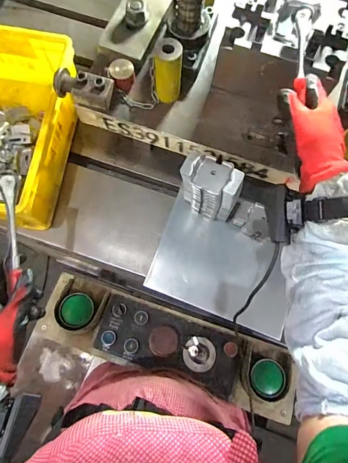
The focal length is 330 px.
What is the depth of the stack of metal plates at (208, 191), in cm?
55.8
